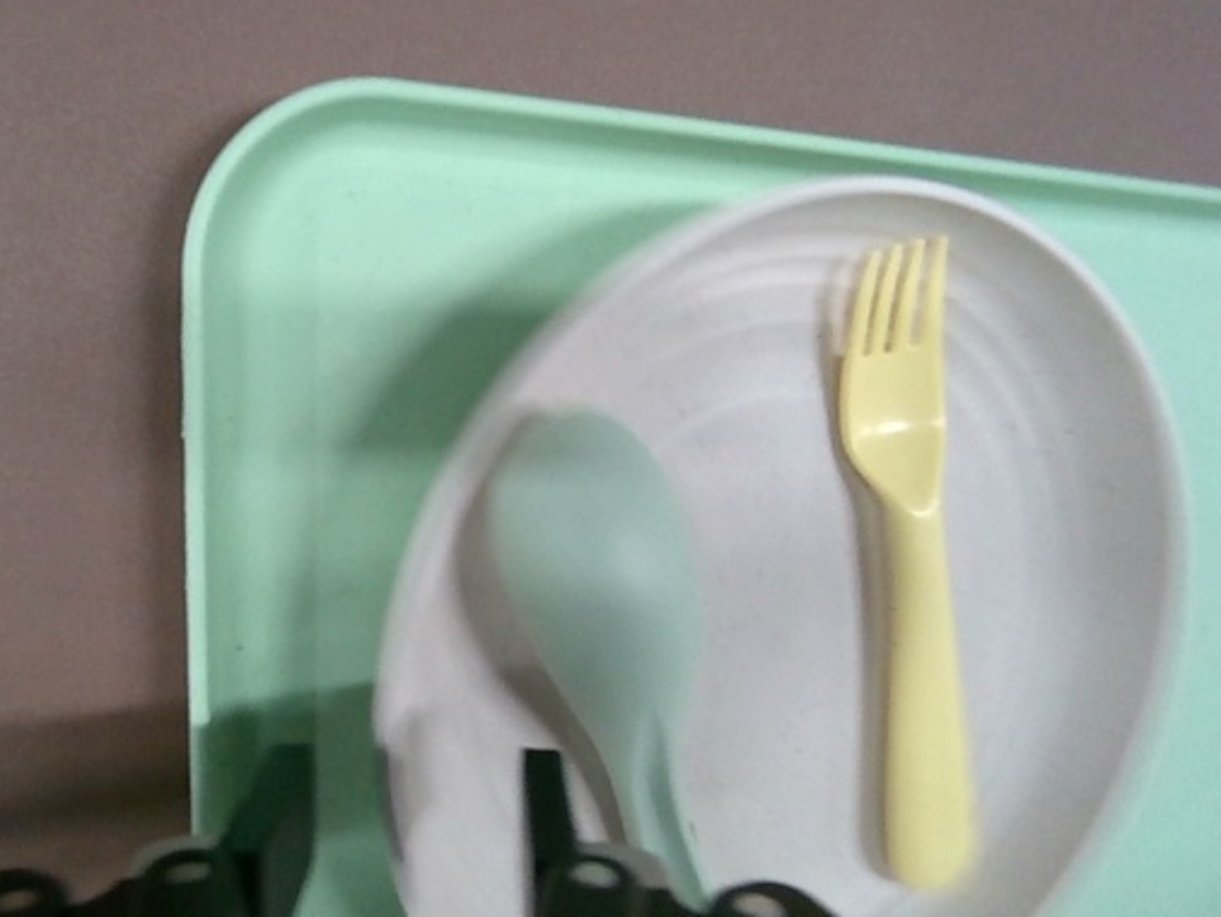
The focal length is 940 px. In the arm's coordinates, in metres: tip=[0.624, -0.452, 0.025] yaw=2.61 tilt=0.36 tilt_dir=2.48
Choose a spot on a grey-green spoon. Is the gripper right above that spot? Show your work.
Grey-green spoon: at (599, 570)
Going straight down, the gripper lands at: (414, 837)
Gap right in the picture ≈ 0.036 m
Gap up in the picture ≈ 0.045 m
Picture right, in the arm's axes = (cos(yaw), sin(yaw)) = (cos(2.61), sin(2.61)) = (-0.862, 0.507)
Picture up, in the arm's axes = (-sin(yaw), cos(yaw)) = (-0.507, -0.862)
Move = gap right × picture right + gap up × picture up = 0.036 × (-0.862, 0.507) + 0.045 × (-0.507, -0.862) = (-0.054, -0.021) m
Goal = tip + move = (0.624, -0.452) + (-0.054, -0.021) = (0.570, -0.473) m
Length of the move = √((-0.054)² + (-0.021)²) = 0.058 m
Lined up (within 0.02 m)? 0.058 ≥ 0.02, so no
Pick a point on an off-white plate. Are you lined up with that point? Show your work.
Off-white plate: at (1046, 520)
Going straight down, the gripper lands at: (414, 837)
Gap right in the picture ≈ 0.176 m
Gap up in the picture ≈ 0.041 m
Picture right, in the arm's axes = (cos(yaw), sin(yaw)) = (cos(2.61), sin(2.61)) = (-0.862, 0.507)
Picture up, in the arm's axes = (-sin(yaw), cos(yaw)) = (-0.507, -0.862)
Move = gap right × picture right + gap up × picture up = 0.176 × (-0.862, 0.507) + 0.041 × (-0.507, -0.862) = (-0.172, 0.054) m
Goal = tip + move = (0.624, -0.452) + (-0.172, 0.054) = (0.452, -0.398) m
Length of the move = √((-0.172)² + 0.054²) = 0.180 m
Lined up (within 0.02 m)? 0.180 ≥ 0.02, so no
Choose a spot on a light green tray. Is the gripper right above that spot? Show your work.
Light green tray: at (295, 375)
Going straight down, the gripper lands at: (414, 837)
Gap right in the picture ≈ -0.014 m
Gap up in the picture ≈ 0.081 m
Picture right, in the arm's axes = (cos(yaw), sin(yaw)) = (cos(2.61), sin(2.61)) = (-0.862, 0.507)
Picture up, in the arm's axes = (-sin(yaw), cos(yaw)) = (-0.507, -0.862)
Move = gap right × picture right + gap up × picture up = -0.014 × (-0.862, 0.507) + 0.081 × (-0.507, -0.862) = (-0.029, -0.077) m
Goal = tip + move = (0.624, -0.452) + (-0.029, -0.077) = (0.595, -0.529) m
Length of the move = √((-0.029)² + (-0.077)²) = 0.082 m
Lined up (within 0.02 m)? 0.082 ≥ 0.02, so no
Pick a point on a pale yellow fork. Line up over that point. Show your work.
Pale yellow fork: at (915, 594)
Going straight down, the gripper lands at: (414, 837)
Gap right in the picture ≈ 0.125 m
Gap up in the picture ≈ 0.028 m
Picture right, in the arm's axes = (cos(yaw), sin(yaw)) = (cos(2.61), sin(2.61)) = (-0.862, 0.507)
Picture up, in the arm's axes = (-sin(yaw), cos(yaw)) = (-0.507, -0.862)
Move = gap right × picture right + gap up × picture up = 0.125 × (-0.862, 0.507) + 0.028 × (-0.507, -0.862) = (-0.122, 0.039) m
Goal = tip + move = (0.624, -0.452) + (-0.122, 0.039) = (0.502, -0.413) m
Length of the move = √((-0.122)² + 0.039²) = 0.128 m
Lined up before moving (within 0.02 m)? 0.128 ≥ 0.02, so no
